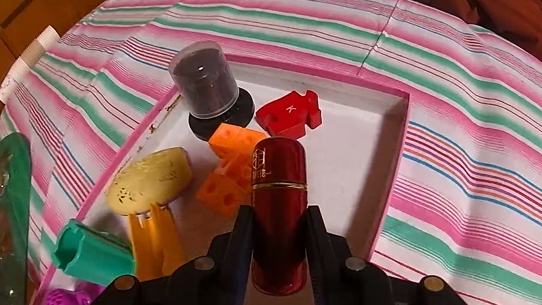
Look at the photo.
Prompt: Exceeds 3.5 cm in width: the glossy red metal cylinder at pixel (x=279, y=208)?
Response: nope

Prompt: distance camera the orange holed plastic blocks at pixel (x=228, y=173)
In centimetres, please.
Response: 16.4 cm

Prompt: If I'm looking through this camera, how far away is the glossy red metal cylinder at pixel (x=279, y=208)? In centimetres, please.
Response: 10.8 cm

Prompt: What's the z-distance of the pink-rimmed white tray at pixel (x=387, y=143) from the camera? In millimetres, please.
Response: 181 mm

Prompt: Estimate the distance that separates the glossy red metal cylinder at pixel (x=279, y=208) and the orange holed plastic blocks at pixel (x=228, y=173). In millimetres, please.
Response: 65 mm

